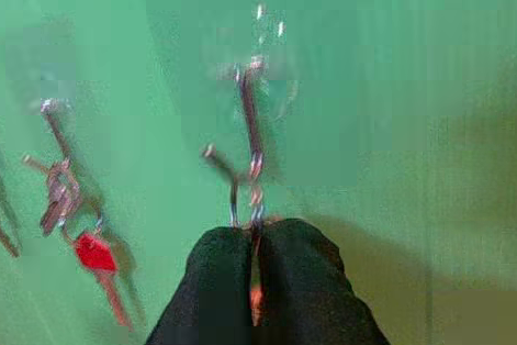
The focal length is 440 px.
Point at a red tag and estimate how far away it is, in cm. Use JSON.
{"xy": [92, 252], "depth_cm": 16.8}
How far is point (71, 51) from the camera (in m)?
0.13
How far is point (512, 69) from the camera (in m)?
0.07
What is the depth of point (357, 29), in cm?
8.1
